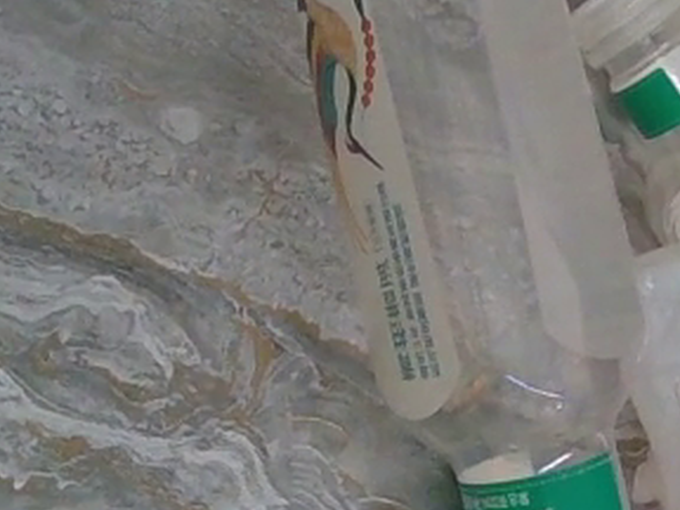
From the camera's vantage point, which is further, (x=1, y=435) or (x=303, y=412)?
(x=303, y=412)

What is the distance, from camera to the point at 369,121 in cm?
22.0

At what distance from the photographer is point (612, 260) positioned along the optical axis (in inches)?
8.80

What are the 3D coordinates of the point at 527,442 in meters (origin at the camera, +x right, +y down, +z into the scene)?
(0.044, 0.044, 0.213)

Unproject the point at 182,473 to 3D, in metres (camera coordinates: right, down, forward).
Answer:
(-0.036, 0.052, 0.231)

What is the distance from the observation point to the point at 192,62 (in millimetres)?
254

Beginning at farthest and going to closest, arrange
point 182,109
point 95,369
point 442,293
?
point 182,109 → point 95,369 → point 442,293

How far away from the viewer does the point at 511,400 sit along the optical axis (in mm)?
208

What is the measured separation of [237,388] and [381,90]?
3.26 inches

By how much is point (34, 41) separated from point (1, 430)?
0.093 m

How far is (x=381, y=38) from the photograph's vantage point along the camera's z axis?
21.4cm

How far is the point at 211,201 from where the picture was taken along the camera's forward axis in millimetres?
248

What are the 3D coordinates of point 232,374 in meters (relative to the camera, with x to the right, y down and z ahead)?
(-0.026, 0.030, 0.241)

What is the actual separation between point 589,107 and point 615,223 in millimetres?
30

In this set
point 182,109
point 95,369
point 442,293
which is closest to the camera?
point 442,293

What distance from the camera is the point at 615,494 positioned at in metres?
0.220

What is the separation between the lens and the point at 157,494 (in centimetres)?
22.8

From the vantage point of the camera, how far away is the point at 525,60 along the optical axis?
22.3 centimetres

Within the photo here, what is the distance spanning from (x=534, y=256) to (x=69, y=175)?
11.3 cm

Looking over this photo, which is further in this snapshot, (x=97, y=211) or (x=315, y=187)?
(x=315, y=187)

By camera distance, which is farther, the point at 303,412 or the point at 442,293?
the point at 303,412

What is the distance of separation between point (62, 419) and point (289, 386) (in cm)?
5.4
